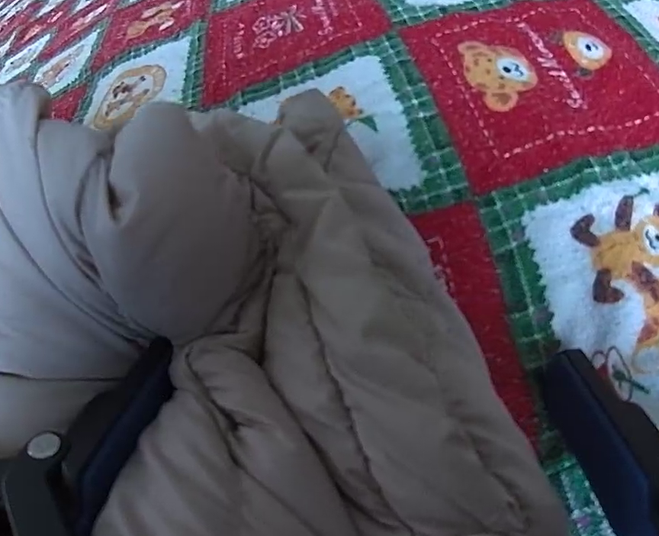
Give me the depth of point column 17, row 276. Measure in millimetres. approx. 88mm
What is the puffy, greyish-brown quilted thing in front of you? It looks like a puffer jacket.
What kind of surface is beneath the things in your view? It is a patchwork-patterned fabric in red, white and green, with cartoon animals on it.
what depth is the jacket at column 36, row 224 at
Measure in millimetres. approx. 86mm
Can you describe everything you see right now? A bunched-up, taupe padded garment, probably a jacket, fills much of the left and middle of my view. It lies on a colourful fabric with red and white squares, green checked borders and cartoon animals. Two dark gripper fingers reach in from the lower part of the view, one on each side.
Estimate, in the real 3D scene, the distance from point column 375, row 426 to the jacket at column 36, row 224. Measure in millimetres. approx. 79mm
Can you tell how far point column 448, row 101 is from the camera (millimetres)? approx. 156mm
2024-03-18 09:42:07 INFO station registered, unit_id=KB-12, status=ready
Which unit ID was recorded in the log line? KB-12
